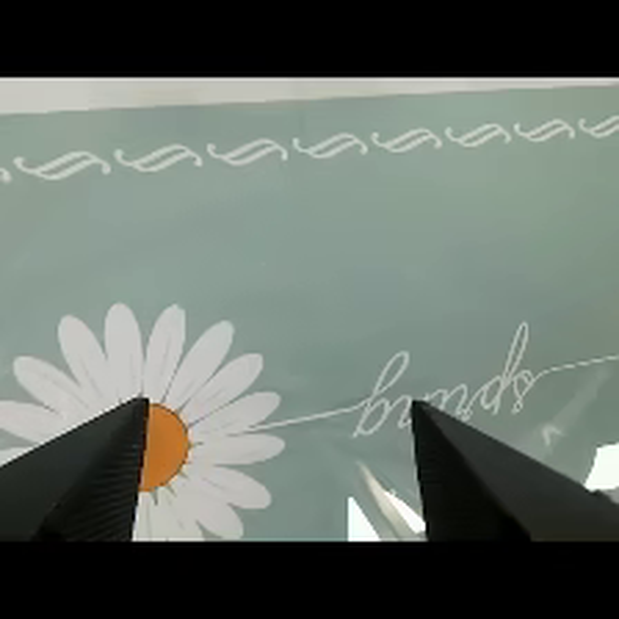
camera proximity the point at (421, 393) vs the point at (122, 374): The point at (122, 374).
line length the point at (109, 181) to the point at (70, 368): 73 mm.
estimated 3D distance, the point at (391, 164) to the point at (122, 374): 141 mm.
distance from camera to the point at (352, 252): 284 mm.
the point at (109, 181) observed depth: 247 mm.
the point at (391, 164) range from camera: 282 mm.
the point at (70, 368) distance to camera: 255 mm.
